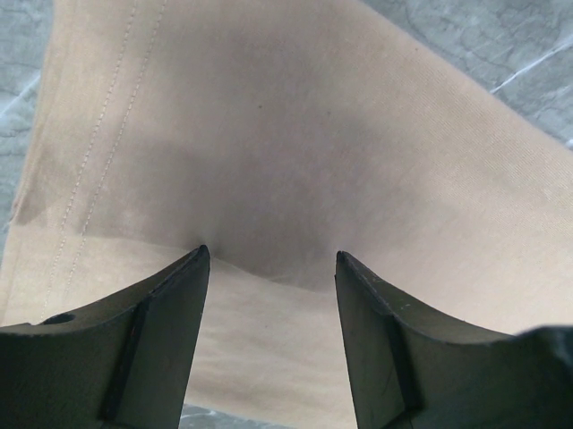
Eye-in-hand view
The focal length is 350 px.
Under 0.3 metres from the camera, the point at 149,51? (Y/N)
Y

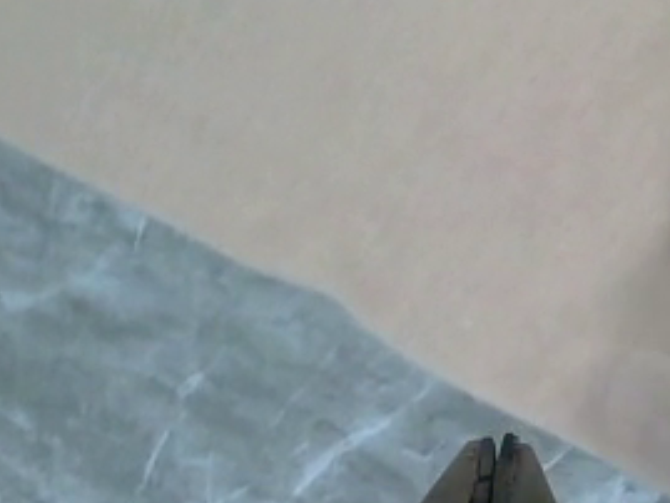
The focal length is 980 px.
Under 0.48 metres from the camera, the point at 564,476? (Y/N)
Y

